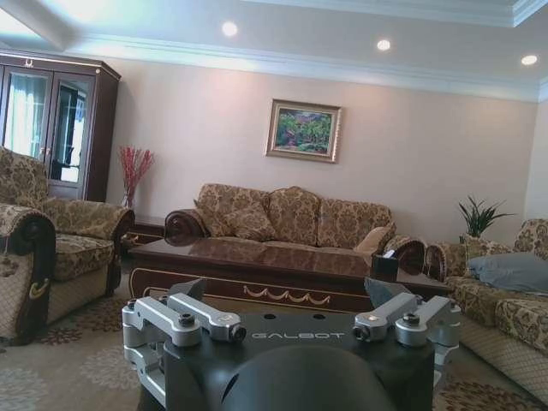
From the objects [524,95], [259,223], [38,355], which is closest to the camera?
[38,355]

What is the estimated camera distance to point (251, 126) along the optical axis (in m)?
3.853

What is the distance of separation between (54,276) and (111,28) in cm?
304.6

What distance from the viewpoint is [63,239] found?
2083 millimetres

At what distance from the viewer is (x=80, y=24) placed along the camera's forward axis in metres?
3.648

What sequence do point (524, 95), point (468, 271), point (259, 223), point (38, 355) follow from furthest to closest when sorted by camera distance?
point (524, 95)
point (259, 223)
point (468, 271)
point (38, 355)

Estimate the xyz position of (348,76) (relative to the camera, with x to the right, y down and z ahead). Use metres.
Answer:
(0.891, -1.495, 3.814)

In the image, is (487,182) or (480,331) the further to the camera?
(487,182)

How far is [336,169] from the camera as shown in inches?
151.18

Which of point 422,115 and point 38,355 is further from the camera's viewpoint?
point 422,115

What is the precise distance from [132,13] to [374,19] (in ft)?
7.664

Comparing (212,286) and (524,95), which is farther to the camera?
(524,95)

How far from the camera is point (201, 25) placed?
11.094 feet

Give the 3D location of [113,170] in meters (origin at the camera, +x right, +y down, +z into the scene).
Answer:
(-1.824, -0.429, 3.900)

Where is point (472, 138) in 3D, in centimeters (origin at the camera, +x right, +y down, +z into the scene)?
(230.6, -79.1, 379.6)

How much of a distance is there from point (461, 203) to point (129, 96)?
4.016 metres

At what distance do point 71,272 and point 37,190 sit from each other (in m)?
0.909

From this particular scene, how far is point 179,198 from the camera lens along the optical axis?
12.793 ft

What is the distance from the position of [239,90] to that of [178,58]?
0.797 m

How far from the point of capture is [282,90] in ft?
12.583

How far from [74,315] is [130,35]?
3.147m

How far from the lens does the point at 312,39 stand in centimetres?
342.2

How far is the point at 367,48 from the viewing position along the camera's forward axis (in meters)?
3.472
